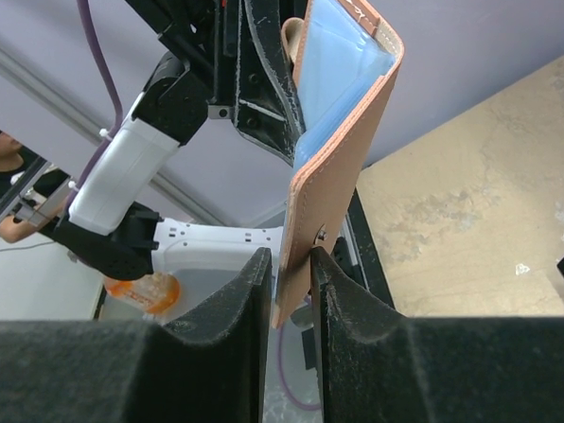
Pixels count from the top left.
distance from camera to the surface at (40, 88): 24.9 in
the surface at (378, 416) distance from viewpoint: 2.0 in
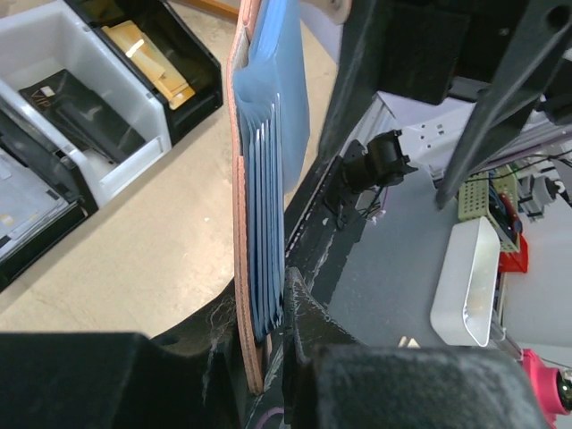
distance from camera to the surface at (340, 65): 6.5 in
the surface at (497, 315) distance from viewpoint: 111.6 in
